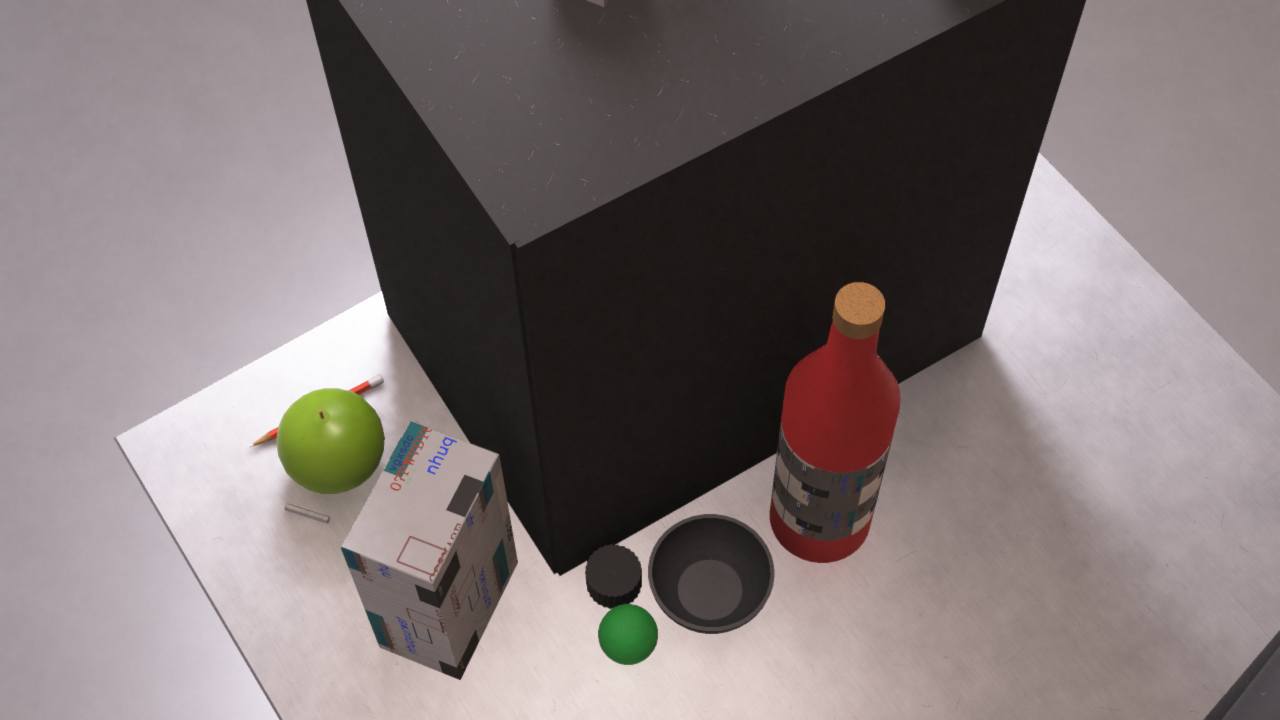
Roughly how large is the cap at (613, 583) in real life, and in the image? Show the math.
Physical size ≈ 4.5 cm
Opposite edges: (613, 545), (613, 607)
Size in the image = 607 − 545 = 62 px
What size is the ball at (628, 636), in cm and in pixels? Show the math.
Physical size ≈ 4.2 cm
Opposite edges: (628, 604), (628, 664)
Size in the image = 664 − 604 = 60 px
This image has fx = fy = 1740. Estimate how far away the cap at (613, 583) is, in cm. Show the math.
Distance from the camera = focal length × physical size ÷ size in the image = 1740 × 4.5 ÷ 62 = 126.3 cm
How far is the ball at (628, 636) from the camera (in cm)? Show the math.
Distance from the camera = focal length × physical size ÷ size in the image = 1740 × 4.2 ÷ 60 = 121.8 cm
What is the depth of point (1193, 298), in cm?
219.8
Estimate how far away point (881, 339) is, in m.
1.269
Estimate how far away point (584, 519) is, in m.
1.223
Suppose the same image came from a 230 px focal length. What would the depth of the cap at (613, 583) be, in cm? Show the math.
Distance from the camera = focal length × physical size ÷ size in the image = 230 × 4.5 ÷ 62 = 16.7 cm
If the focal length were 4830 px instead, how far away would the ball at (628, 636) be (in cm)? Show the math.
Distance from the camera = focal length × physical size ÷ size in the image = 4830 × 4.2 ÷ 60 = 338.1 cm
